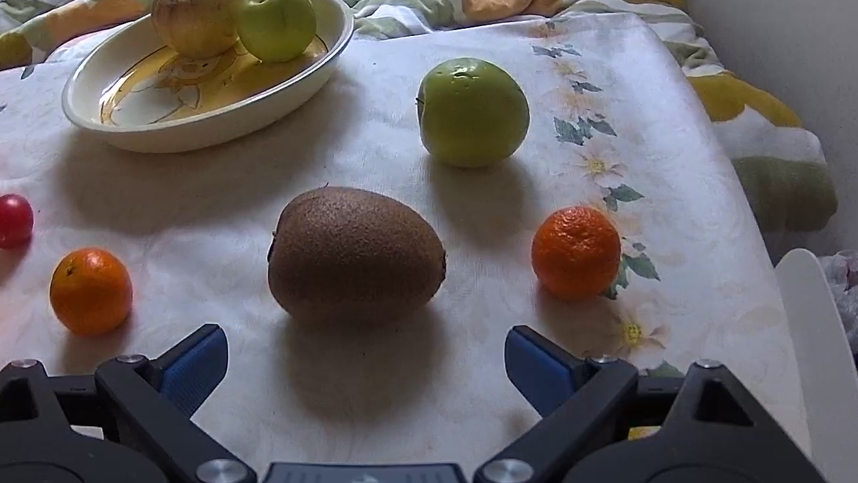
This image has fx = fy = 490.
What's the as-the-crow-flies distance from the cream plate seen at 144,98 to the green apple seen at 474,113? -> 22.3 cm.
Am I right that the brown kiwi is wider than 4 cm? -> Yes.
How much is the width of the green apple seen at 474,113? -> 5.2 cm.
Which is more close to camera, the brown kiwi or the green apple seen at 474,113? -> The brown kiwi.
